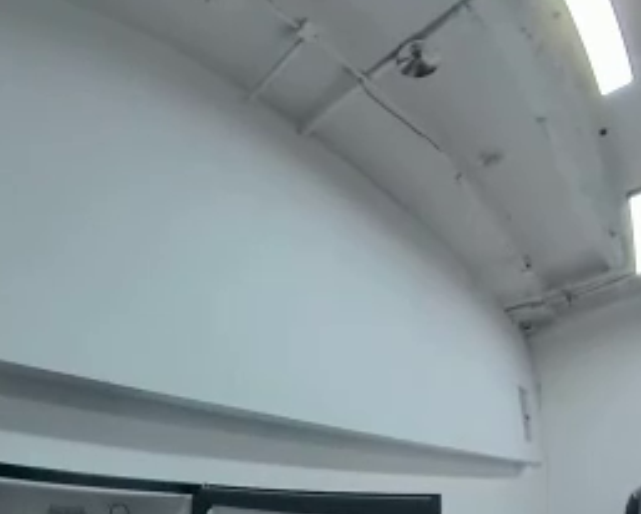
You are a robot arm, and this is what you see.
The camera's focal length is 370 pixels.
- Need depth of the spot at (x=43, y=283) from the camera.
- 773 millimetres
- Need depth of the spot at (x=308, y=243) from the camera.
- 1762 millimetres
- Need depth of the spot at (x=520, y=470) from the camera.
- 3552 millimetres
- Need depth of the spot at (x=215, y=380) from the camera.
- 1050 millimetres
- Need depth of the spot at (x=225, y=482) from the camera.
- 1082 millimetres
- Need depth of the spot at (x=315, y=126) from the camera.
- 2135 millimetres
